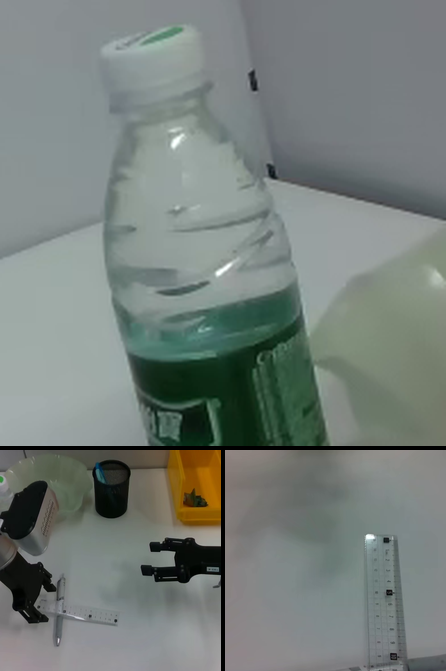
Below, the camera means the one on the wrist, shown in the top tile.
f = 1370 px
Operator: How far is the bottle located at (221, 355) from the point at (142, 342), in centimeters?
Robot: 2.7 centimeters
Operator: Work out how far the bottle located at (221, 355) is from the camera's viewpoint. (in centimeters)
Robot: 42.6 centimeters
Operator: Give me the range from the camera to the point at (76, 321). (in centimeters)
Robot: 72.3 centimeters
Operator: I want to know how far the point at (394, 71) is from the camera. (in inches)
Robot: 30.6 inches
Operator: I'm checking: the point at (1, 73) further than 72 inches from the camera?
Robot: no
